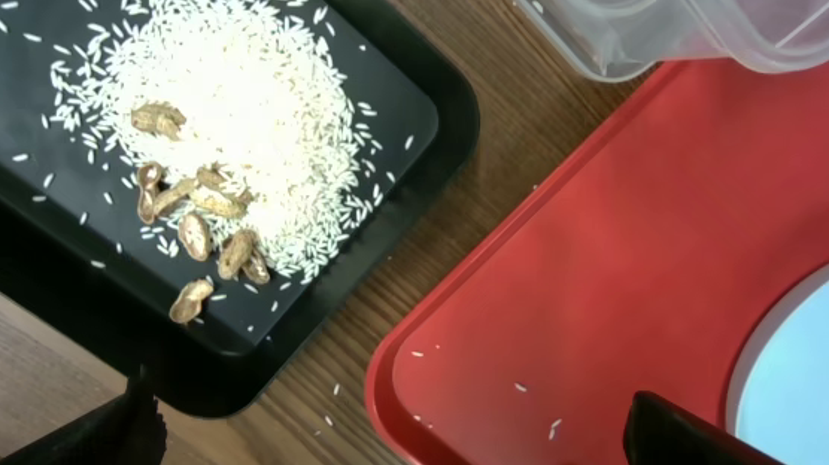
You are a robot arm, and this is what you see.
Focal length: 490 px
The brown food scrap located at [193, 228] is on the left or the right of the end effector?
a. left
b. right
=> a
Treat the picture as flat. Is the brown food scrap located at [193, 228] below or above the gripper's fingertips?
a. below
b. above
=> b
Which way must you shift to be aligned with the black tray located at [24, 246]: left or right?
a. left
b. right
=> a
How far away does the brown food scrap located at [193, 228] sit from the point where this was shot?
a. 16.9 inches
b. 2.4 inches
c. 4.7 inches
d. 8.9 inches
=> d
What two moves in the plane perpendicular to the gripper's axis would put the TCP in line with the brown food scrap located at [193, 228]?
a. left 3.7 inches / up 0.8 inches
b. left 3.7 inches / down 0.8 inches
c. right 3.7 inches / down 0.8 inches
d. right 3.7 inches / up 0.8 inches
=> b
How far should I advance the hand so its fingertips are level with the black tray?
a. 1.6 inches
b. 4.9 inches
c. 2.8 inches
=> b
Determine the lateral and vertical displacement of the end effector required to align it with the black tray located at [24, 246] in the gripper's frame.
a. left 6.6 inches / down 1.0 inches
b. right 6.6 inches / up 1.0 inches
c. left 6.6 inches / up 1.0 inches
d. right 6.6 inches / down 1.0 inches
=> a
